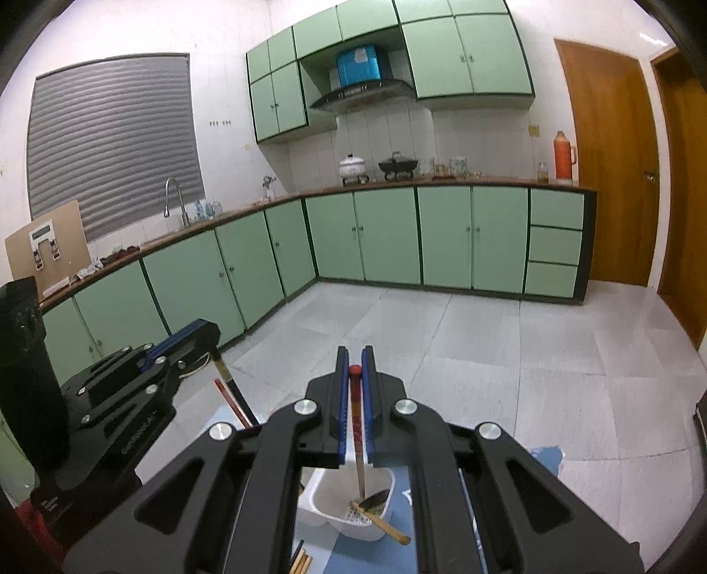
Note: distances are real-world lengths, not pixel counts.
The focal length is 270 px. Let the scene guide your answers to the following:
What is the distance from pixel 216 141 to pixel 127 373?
239.2 cm

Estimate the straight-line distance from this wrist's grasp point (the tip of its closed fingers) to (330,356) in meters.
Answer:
1.347

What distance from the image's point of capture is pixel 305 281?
226.3 centimetres

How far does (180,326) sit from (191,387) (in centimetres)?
35.5

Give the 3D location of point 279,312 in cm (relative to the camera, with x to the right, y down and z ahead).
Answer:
(-56.1, 17.5, 198.5)

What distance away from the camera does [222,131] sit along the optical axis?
6.129 feet

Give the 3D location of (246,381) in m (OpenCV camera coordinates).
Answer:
(-0.573, 0.493, 1.303)

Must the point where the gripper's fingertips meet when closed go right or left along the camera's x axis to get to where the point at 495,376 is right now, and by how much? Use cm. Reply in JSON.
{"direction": "right", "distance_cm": 64.6}

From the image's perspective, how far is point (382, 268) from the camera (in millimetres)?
2045

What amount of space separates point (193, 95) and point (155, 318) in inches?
71.63

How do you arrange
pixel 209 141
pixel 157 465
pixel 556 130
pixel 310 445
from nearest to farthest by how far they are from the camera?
1. pixel 310 445
2. pixel 157 465
3. pixel 556 130
4. pixel 209 141

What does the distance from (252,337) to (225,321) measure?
224 millimetres

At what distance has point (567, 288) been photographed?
137.0 centimetres

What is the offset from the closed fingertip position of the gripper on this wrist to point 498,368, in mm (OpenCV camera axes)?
(682, 342, 987)

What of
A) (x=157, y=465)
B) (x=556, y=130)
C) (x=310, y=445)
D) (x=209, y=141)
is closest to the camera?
(x=310, y=445)

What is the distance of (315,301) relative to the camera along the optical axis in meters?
2.072

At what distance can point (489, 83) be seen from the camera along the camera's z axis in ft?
3.775

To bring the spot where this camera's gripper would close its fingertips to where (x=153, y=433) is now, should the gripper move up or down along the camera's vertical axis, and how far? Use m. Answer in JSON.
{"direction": "down", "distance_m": 0.029}

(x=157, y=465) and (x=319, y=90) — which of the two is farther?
(x=319, y=90)

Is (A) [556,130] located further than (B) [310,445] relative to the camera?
Yes

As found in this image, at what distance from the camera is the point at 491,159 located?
1.727 metres

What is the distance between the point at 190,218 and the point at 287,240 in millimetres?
804

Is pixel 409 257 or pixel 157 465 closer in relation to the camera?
pixel 157 465

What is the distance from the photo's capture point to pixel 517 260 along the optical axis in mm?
1500

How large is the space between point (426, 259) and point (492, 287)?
19.93 inches

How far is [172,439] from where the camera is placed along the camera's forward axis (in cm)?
91.6

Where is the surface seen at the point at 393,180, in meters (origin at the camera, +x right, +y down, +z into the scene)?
(0.285, -0.796, 1.862)
